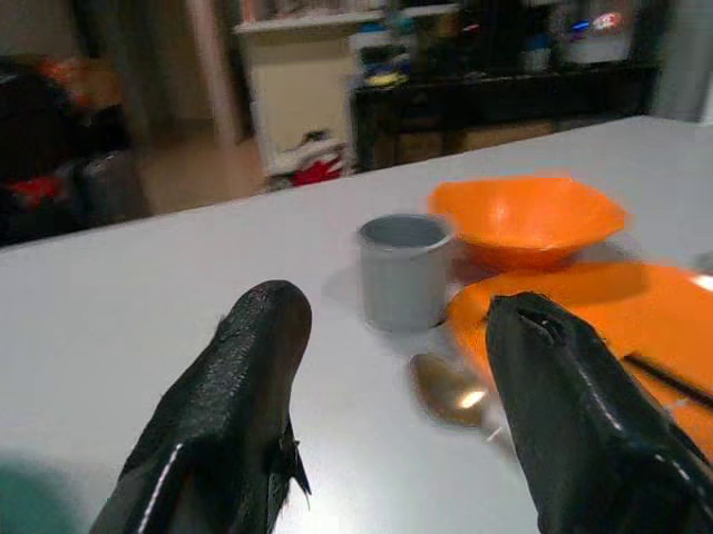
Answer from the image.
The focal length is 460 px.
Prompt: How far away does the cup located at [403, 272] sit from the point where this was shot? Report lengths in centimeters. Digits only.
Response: 35.8

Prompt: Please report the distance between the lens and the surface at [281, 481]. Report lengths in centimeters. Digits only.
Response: 7.7

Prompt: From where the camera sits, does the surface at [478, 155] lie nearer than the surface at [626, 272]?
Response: no

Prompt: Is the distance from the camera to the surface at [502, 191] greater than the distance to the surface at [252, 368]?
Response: yes

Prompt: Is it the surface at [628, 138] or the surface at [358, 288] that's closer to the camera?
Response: surface at [358, 288]

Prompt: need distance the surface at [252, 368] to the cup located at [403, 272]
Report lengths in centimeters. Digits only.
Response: 29.5

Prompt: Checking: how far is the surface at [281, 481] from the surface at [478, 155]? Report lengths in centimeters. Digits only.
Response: 88.0

